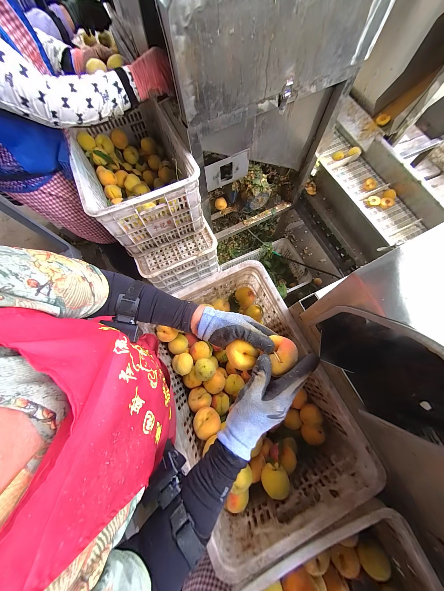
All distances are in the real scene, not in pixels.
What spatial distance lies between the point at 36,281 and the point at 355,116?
1816 mm

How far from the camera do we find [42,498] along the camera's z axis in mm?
142

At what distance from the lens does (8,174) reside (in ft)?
1.781

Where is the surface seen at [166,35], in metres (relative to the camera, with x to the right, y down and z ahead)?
(-0.111, -0.527, 0.393)

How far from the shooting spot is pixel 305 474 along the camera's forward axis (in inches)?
18.57

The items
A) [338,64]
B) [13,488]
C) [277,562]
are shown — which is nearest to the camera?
[13,488]

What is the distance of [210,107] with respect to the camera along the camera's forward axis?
0.542 m

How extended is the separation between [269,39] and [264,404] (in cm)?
81.5

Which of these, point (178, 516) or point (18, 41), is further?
point (18, 41)

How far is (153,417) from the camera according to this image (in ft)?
0.883

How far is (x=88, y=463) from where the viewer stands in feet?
0.569

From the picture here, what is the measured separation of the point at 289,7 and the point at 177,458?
0.944 meters

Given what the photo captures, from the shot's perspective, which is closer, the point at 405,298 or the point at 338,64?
the point at 405,298

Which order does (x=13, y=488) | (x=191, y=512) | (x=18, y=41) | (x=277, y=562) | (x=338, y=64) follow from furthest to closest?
(x=338, y=64), (x=18, y=41), (x=277, y=562), (x=191, y=512), (x=13, y=488)

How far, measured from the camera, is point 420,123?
1439 mm

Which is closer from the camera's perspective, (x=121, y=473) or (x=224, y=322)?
(x=121, y=473)

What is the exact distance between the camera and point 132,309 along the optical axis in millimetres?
352

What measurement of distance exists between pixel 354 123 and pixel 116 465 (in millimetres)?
1875

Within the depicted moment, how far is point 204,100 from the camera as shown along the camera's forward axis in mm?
520

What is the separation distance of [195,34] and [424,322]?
25.95 inches

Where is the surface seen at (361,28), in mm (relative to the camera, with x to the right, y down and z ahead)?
(384, -736, 534)

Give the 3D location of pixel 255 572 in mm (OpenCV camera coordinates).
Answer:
(59, 491, 344)

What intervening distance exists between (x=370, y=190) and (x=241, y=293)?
1.126 metres
